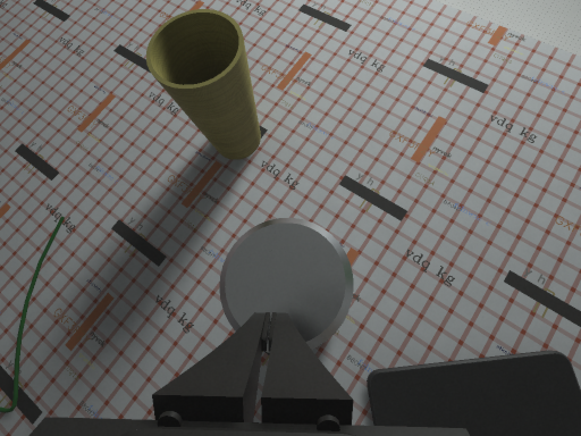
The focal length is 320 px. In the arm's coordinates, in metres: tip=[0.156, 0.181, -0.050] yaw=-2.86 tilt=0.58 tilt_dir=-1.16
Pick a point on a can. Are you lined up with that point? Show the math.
Can: at (288, 277)
Where the gripper would land: (279, 318)
Offset right in the picture ≈ 0.004 m
Offset up in the picture ≈ 0.020 m
Picture right, in the arm's axes = (cos(yaw), sin(yaw)) = (cos(-2.86), sin(-2.86)) = (-0.961, -0.278)
Picture up, in the arm's axes = (-sin(yaw), cos(yaw)) = (0.278, -0.961)
Move = offset right · picture right + offset up · picture up = 0.004 · (-0.961, -0.278) + 0.020 · (0.278, -0.961) = (0.002, -0.020) m
Target = tip + move = (0.156, 0.181) + (0.002, -0.020) = (0.158, 0.161) m
Length of the move = √(0.002² + (-0.020)²) = 0.02010 m
Lined up (within 0.02 m)? 0.02010 ≥ 0.02, so no
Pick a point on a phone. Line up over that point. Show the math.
Phone: at (481, 395)
Where the gripper would land: (279, 318)
Offset right in the picture ≈ 0.131 m
Offset up in the picture ≈ -0.048 m
Picture right, in the arm's axes = (cos(yaw), sin(yaw)) = (cos(-2.86), sin(-2.86)) = (-0.961, -0.278)
Picture up, in the arm's axes = (-sin(yaw), cos(yaw)) = (0.278, -0.961)
Move = offset right · picture right + offset up · picture up = 0.131 · (-0.961, -0.278) + (-0.048) · (0.278, -0.961) = (-0.139, 0.010) m
Target = tip + move = (0.156, 0.181) + (-0.139, 0.010) = (0.017, 0.191) m
Length of the move = √((-0.139)² + 0.010²) = 0.139 m
Lined up already (within 0.02 m)? 0.139 ≥ 0.02, so no
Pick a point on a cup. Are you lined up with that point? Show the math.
Cup: at (201, 59)
Where the gripper would land: (279, 318)
Offset right in the picture ≈ -0.074 m
Offset up in the picture ≈ 0.196 m
Picture right, in the arm's axes = (cos(yaw), sin(yaw)) = (cos(-2.86), sin(-2.86)) = (-0.961, -0.278)
Picture up, in the arm's axes = (-sin(yaw), cos(yaw)) = (0.278, -0.961)
Move = offset right · picture right + offset up · picture up = -0.074 · (-0.961, -0.278) + 0.196 · (0.278, -0.961) = (0.126, -0.168) m
Target = tip + move = (0.156, 0.181) + (0.126, -0.168) = (0.282, 0.013) m
Length of the move = √(0.126² + (-0.168)²) = 0.210 m
Lined up (within 0.02 m)? 0.210 ≥ 0.02, so no
